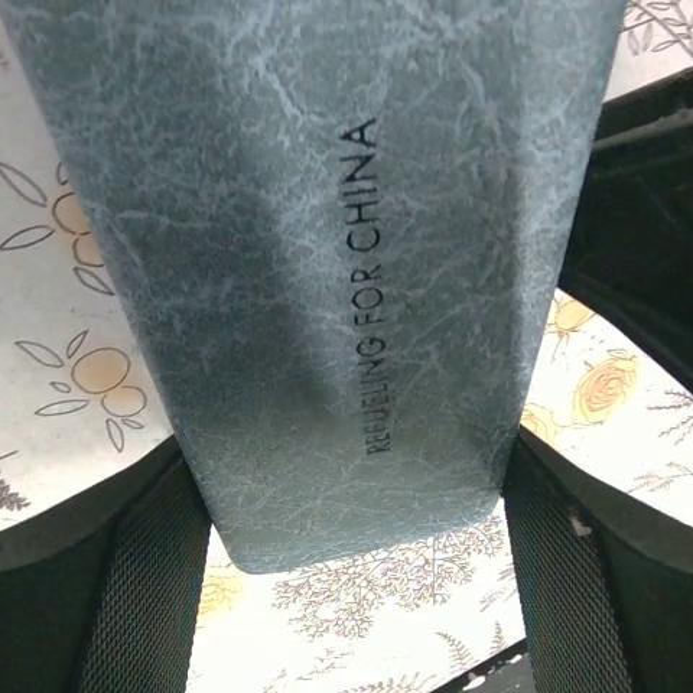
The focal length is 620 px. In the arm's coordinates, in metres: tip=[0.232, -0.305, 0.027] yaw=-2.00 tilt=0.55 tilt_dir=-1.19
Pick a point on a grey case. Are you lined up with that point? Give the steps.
Grey case: pixel (325, 152)
Spot straight below the gripper: (363, 431)
Gap right in the picture ≈ -0.021 m
Gap up in the picture ≈ 0.073 m
Picture right, in the arm's axes = (cos(yaw), sin(yaw)) = (cos(-2.00), sin(-2.00)) = (-0.416, -0.909)
Picture up, in the arm's axes = (-sin(yaw), cos(yaw)) = (0.909, -0.416)
Move = gap right × picture right + gap up × picture up = -0.021 × (-0.416, -0.909) + 0.073 × (0.909, -0.416) = (0.075, -0.011) m
Goal = tip + move = (0.232, -0.305) + (0.075, -0.011) = (0.307, -0.316) m
Distance to move = √(0.075² + (-0.011)²) = 0.076 m
Lined up (within 0.02 m)? 0.076 ≥ 0.02, so no
